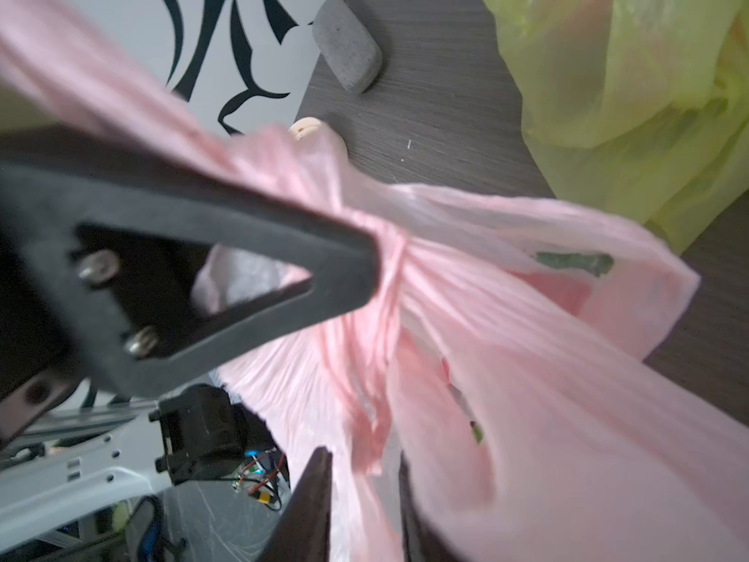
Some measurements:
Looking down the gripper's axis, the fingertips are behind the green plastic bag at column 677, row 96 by 3.5 in.
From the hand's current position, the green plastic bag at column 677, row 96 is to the right.
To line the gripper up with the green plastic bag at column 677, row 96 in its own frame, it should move 4.9 in to the right and 3.7 in up.
